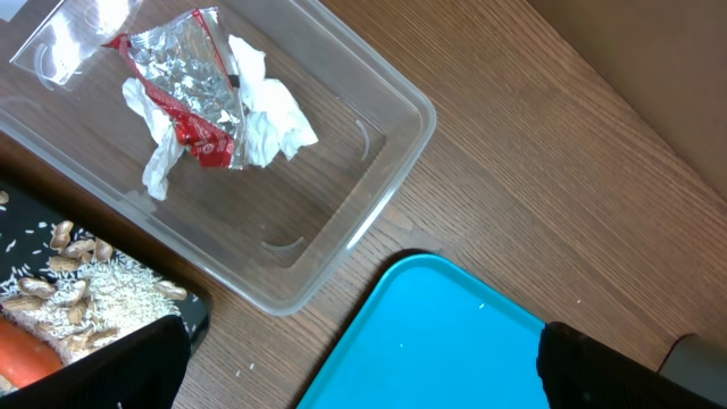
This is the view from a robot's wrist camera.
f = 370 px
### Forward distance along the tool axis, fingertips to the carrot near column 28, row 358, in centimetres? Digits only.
13.1

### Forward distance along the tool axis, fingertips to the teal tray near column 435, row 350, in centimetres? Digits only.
19.4

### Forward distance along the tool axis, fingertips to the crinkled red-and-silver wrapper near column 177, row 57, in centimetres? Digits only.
22.0

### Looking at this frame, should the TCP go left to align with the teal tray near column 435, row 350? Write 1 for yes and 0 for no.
0

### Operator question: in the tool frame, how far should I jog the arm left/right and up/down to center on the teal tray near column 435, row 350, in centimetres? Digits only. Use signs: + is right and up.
7.0, -21.8

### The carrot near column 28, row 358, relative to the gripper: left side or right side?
left

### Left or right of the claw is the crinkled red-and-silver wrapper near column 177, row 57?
left

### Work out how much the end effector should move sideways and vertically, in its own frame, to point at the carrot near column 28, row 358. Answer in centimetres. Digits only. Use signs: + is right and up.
-26.1, -16.0

